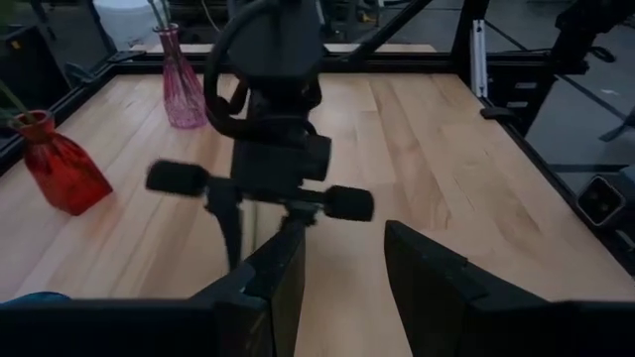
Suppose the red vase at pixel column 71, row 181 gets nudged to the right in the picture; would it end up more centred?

Yes.

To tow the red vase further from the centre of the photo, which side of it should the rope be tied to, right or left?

Left.

